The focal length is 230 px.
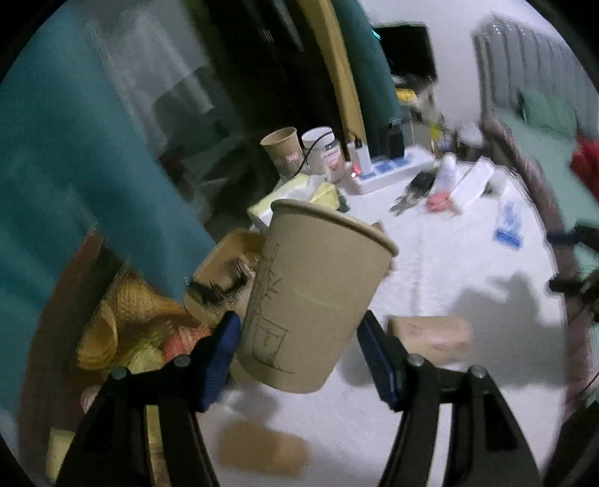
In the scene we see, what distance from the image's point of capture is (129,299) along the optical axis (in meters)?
0.166

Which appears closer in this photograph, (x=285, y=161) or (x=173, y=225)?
(x=173, y=225)

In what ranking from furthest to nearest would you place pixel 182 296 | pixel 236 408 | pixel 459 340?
pixel 182 296, pixel 236 408, pixel 459 340

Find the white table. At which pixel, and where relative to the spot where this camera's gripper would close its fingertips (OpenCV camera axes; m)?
(431, 270), offset (0.197, -0.014, 0.167)

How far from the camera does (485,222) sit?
0.299 m

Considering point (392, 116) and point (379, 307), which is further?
point (392, 116)

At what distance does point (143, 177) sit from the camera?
0.224 m

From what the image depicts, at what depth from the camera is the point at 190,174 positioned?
0.799 metres

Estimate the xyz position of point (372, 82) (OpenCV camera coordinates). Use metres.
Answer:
(0.293, -0.676, 0.673)

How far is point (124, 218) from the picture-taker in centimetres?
22.6

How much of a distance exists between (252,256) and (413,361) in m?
0.347

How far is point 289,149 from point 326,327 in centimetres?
40.6

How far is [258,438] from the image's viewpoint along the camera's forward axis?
0.185 m

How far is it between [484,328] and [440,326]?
0.340ft

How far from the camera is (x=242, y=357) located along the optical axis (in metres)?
0.105

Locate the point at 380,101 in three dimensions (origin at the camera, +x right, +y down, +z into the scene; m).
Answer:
(0.333, -0.618, 0.728)

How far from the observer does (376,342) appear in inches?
3.44

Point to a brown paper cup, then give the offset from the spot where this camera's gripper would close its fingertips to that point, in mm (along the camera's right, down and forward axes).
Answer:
[315, 296], offset (8, -18, -36)

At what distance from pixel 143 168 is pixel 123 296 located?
158 millimetres
